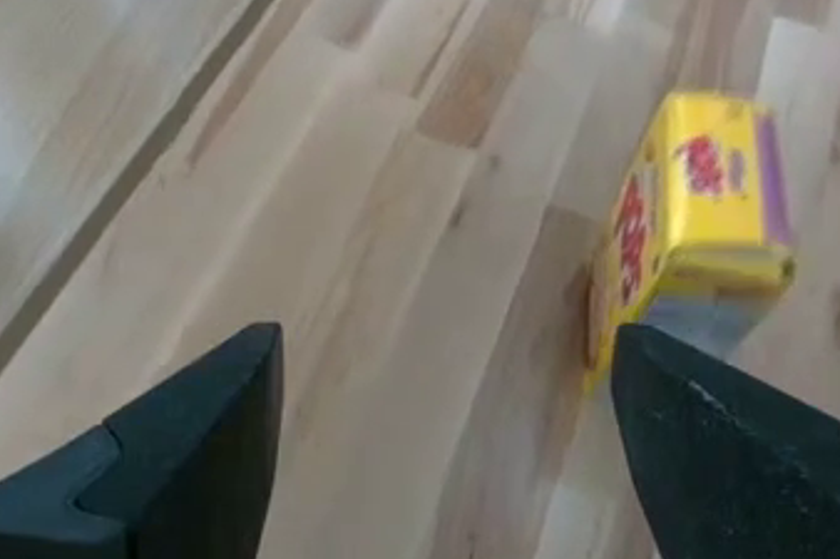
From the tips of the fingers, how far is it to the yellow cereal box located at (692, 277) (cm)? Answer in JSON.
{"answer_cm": 17.7}

